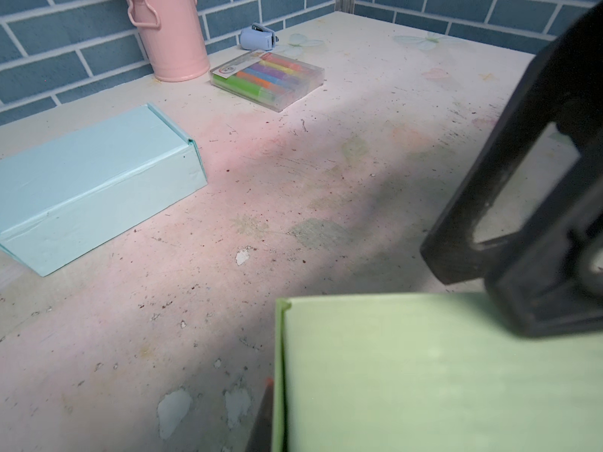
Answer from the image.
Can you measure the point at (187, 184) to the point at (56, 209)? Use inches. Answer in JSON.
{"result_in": 3.8}
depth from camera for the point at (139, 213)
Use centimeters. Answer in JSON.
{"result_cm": 21.4}
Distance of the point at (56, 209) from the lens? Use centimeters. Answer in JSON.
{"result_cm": 17.2}
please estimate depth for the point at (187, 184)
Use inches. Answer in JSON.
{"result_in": 9.3}
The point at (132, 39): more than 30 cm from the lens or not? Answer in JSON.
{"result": true}
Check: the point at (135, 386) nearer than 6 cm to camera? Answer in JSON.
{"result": false}
